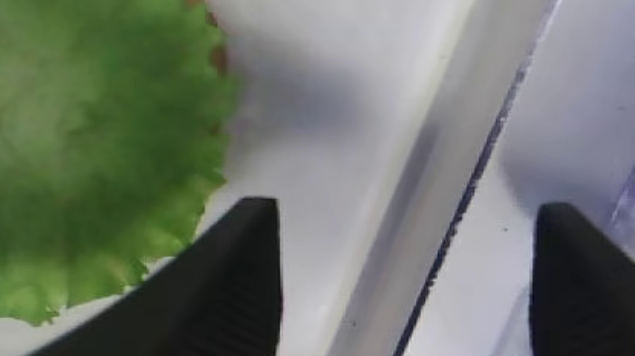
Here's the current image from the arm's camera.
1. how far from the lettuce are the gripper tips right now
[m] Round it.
0.11 meters.
